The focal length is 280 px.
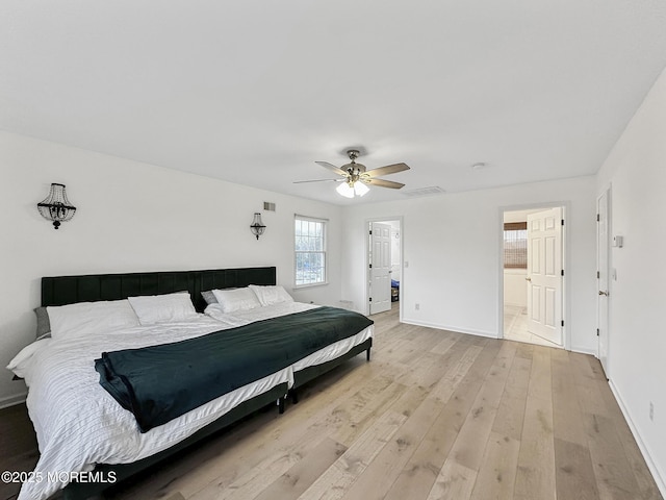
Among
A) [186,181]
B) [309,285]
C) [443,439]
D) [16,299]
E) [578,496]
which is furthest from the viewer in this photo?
[309,285]

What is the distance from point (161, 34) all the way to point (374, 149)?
6.34 ft

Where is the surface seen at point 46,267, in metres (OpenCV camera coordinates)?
(-2.82, 0.17, 2.74)

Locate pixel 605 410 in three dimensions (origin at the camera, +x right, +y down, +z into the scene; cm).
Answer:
(242, 143, 248)

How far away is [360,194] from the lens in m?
2.94

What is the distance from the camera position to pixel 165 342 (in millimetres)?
2418

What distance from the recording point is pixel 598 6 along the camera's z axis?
1.22 metres

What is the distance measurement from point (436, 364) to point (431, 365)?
0.08m

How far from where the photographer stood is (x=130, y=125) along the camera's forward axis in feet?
7.92

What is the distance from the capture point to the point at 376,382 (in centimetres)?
302

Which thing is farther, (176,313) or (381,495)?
(176,313)

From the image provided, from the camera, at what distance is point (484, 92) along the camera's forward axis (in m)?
1.88

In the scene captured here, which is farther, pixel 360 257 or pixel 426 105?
pixel 360 257

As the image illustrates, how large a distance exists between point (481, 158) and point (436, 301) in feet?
9.16

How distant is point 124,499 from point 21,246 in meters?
2.48

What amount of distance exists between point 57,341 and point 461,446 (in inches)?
130

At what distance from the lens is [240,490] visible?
1.66 m

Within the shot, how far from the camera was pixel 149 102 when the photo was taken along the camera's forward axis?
6.70ft

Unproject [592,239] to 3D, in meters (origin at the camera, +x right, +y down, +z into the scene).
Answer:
(3.54, -0.15, 3.80)

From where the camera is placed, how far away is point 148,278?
11.0 ft

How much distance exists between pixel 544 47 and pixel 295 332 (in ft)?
8.97

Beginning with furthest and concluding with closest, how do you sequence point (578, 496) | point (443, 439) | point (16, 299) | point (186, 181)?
point (186, 181) → point (16, 299) → point (443, 439) → point (578, 496)

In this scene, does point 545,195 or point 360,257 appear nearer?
point 545,195
